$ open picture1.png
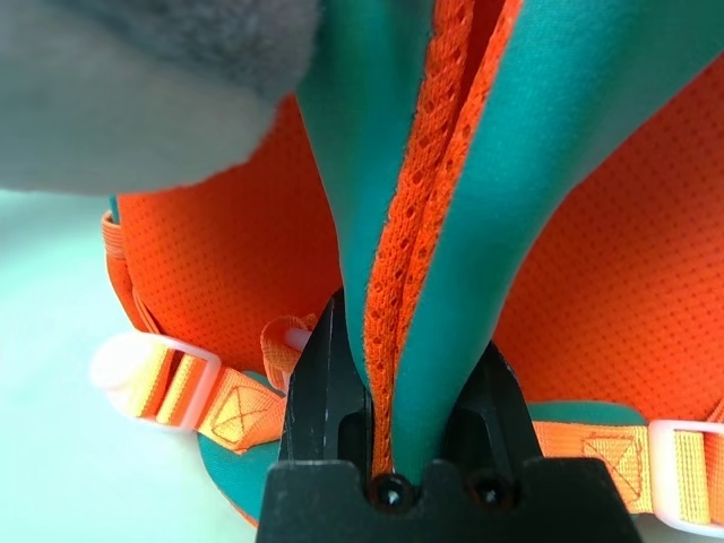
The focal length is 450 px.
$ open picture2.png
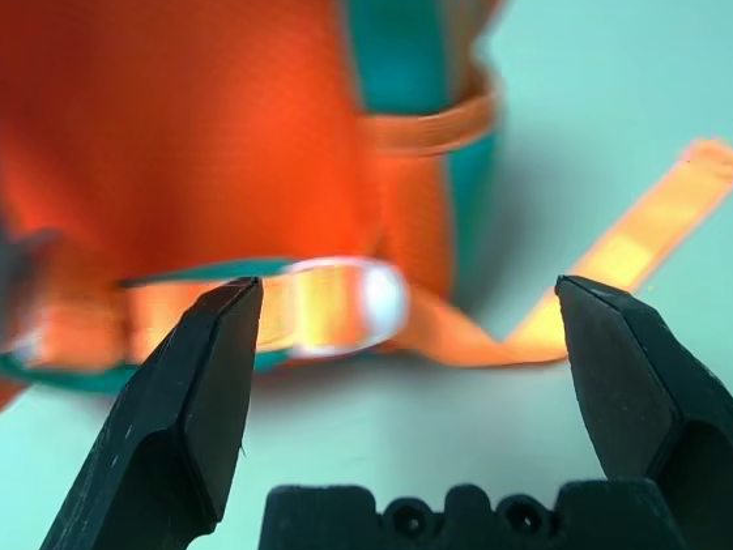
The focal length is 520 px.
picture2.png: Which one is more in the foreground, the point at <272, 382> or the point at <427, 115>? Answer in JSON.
{"answer": "point at <427, 115>"}
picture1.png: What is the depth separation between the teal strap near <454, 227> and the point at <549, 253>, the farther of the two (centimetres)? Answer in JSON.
{"answer_cm": 3.8}
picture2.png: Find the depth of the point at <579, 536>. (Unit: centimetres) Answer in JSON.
{"answer_cm": 5.6}
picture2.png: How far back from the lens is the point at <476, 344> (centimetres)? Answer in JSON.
{"answer_cm": 21.6}
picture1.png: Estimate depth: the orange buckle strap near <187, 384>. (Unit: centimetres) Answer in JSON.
{"answer_cm": 13.9}
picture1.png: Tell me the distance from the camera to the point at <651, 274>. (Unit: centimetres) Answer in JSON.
{"answer_cm": 11.1}
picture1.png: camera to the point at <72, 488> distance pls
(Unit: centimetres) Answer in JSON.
{"answer_cm": 17.5}
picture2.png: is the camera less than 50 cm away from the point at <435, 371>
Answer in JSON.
{"answer": true}
